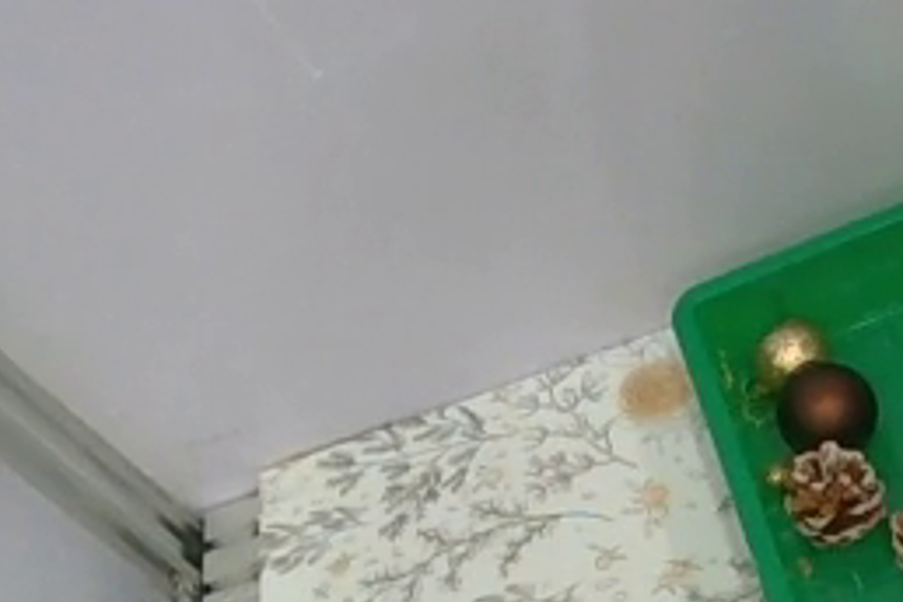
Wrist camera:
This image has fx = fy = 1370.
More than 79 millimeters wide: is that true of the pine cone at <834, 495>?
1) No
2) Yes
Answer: 1) No
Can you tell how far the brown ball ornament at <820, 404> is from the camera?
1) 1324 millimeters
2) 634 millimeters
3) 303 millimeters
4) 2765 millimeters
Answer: 2) 634 millimeters
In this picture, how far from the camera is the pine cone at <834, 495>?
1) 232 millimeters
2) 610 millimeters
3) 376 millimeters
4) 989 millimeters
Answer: 2) 610 millimeters
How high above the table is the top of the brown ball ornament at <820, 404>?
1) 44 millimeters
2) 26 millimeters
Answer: 1) 44 millimeters
